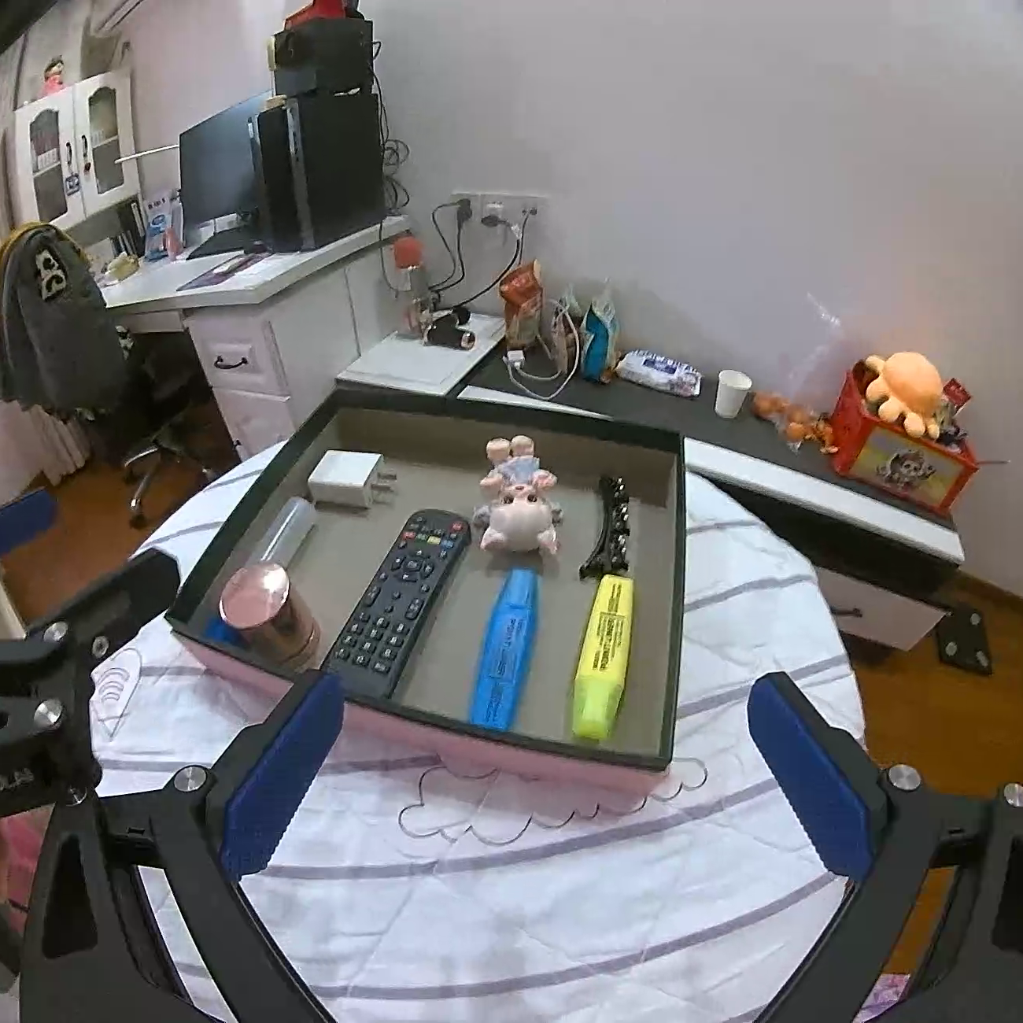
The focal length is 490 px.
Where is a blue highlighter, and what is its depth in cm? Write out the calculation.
Position in the image: (513, 619)
Endpoints: (484, 642), (531, 653)
Span in pixels = sqrt((531 - 484)^2 + (653 - 642)^2) = 48 px
Actual span: about 2.7 cm
Depth = focal length * actual span / span in pixels = 490 * 2.7 / 48 = 27.6 cm
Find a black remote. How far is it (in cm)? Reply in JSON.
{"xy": [369, 655], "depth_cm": 25.1}
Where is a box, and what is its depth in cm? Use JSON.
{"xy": [920, 470], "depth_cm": 79.4}
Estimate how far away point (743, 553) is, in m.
0.328
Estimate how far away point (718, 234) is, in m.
0.837
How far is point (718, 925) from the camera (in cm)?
17.1
